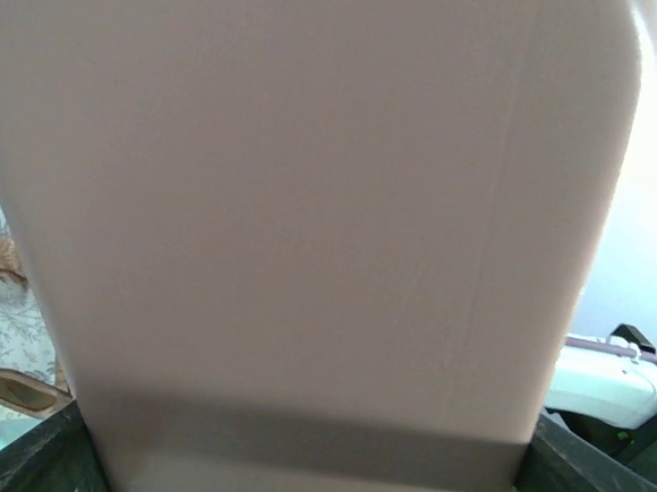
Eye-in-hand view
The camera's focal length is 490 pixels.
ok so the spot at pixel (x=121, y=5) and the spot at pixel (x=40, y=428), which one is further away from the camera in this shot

spot at pixel (x=40, y=428)

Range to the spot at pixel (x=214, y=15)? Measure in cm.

4.8

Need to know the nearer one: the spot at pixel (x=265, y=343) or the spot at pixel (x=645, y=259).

spot at pixel (x=265, y=343)

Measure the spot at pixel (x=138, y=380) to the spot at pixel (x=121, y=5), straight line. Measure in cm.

4.8

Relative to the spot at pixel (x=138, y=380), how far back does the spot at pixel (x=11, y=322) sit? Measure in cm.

36.1

